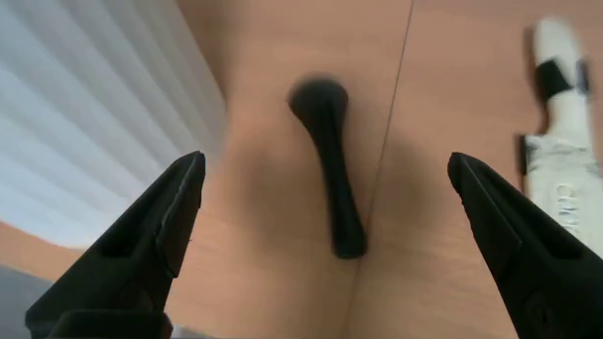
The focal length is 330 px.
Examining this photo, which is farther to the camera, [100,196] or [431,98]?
[431,98]

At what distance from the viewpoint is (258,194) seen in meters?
0.21

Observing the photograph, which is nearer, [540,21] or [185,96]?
[185,96]

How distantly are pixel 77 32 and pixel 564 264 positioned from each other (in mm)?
162

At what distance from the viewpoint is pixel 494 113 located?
228 mm

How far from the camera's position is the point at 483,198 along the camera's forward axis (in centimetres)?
9.7

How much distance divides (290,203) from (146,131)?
93 mm

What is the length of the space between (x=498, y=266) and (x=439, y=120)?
6.25 inches

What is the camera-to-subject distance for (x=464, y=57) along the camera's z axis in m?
0.26

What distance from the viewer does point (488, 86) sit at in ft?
0.79

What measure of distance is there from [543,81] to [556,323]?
21.7 centimetres

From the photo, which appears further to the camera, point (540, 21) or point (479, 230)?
point (540, 21)

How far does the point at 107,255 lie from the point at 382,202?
0.16 metres

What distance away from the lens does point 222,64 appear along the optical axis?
27.3 centimetres

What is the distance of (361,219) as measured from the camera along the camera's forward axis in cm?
19.9

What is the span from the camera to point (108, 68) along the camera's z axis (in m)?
0.13

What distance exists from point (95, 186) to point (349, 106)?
0.17 metres

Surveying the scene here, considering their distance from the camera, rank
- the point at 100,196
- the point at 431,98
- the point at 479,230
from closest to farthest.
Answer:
1. the point at 479,230
2. the point at 100,196
3. the point at 431,98

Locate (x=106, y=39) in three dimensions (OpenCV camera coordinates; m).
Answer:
(-0.076, -0.051, 0.126)

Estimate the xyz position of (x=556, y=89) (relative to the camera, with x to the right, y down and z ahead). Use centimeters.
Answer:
(17.3, -5.4, 21.6)

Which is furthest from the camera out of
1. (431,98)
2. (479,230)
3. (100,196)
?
(431,98)

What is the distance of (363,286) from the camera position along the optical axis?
0.18m

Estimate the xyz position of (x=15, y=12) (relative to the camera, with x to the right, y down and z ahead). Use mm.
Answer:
(-87, -48, 100)
